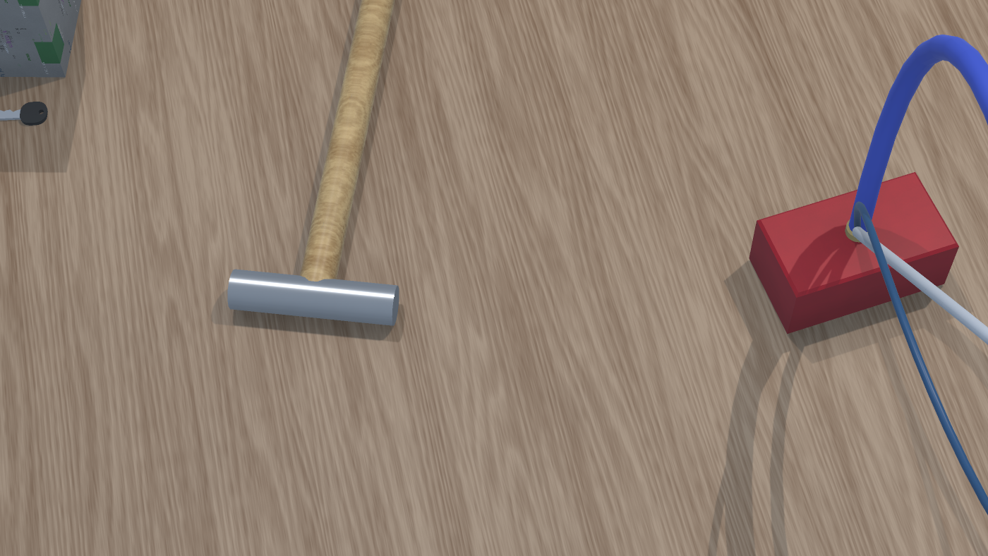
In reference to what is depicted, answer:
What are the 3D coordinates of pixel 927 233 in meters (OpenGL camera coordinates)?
(0.280, 0.029, -1.086)

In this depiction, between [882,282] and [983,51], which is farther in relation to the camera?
[983,51]

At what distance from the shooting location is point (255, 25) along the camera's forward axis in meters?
1.255

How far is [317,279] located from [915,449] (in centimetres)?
40.0

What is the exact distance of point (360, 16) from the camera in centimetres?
122.8

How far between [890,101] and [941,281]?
0.565 ft

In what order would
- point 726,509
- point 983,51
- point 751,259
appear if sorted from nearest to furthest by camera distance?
1. point 726,509
2. point 751,259
3. point 983,51

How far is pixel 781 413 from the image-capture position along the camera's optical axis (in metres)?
1.075

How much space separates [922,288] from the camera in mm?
913

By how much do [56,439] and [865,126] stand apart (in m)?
0.596

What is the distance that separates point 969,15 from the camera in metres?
1.245

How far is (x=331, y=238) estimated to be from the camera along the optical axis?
3.689ft

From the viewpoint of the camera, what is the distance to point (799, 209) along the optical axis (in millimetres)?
1097

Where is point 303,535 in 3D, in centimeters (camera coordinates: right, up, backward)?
(-11.8, -15.9, -103.8)

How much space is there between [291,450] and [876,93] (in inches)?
19.38

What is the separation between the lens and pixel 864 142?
1186mm

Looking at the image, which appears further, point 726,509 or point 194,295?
point 194,295

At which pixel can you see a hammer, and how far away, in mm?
(333, 204), 1137 mm
